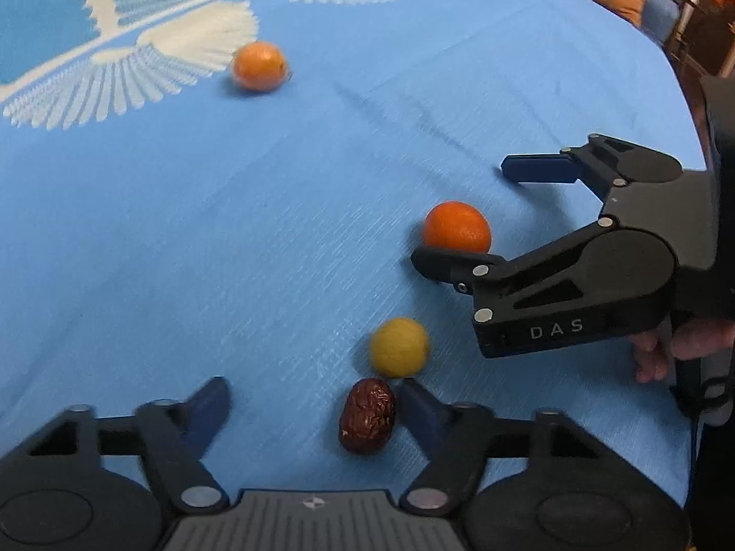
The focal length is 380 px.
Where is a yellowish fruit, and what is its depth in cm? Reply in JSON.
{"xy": [398, 349], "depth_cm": 15.4}
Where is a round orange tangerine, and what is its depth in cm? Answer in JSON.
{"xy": [260, 67], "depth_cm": 24.2}
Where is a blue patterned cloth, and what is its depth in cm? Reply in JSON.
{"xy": [131, 230], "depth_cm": 19.5}
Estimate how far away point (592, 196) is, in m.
0.225
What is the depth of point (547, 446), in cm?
7.2
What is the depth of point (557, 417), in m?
0.084
